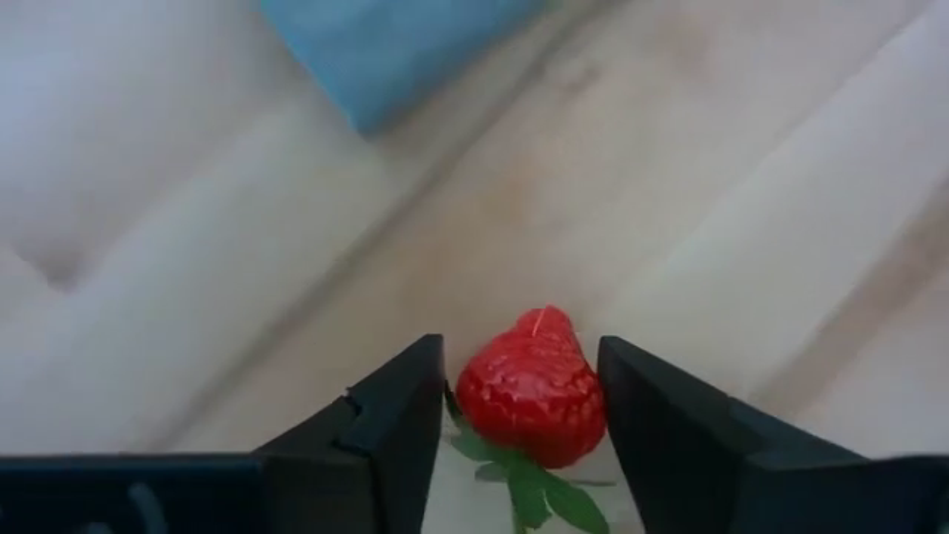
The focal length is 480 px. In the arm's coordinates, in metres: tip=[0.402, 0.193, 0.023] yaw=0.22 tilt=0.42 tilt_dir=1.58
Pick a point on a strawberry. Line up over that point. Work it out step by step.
Strawberry: at (530, 392)
Spot straight below the gripper: (523, 355)
Error right in the picture ≈ -0.001 m
Error up in the picture ≈ -0.006 m
Picture right, in the arm's axes = (cos(yaw), sin(yaw)) = (cos(0.22), sin(0.22)) = (0.976, 0.218)
Picture up, in the arm's axes = (-sin(yaw), cos(yaw)) = (-0.218, 0.976)
Move = error right * picture right + error up * picture up = -0.001 * (0.976, 0.218) + (-0.006) * (-0.218, 0.976) = (0.000, -0.006) m
Goal = tip + move = (0.402, 0.193) + (0.000, -0.006) = (0.402, 0.187) m
Length of the move = sqrt(0.000^2 + (-0.006)^2) = 0.006 m
Lined up before the move (within 0.02 m)? 0.006 < 0.02, so yes
